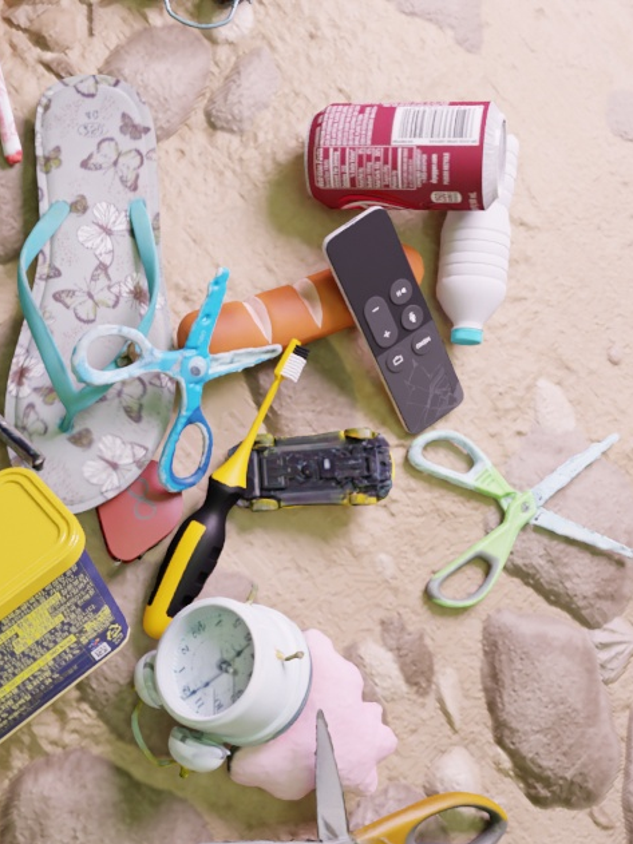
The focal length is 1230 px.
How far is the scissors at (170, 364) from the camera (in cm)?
70.2
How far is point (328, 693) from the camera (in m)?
0.71
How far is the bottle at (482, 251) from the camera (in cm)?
78.1
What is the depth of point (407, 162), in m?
0.71
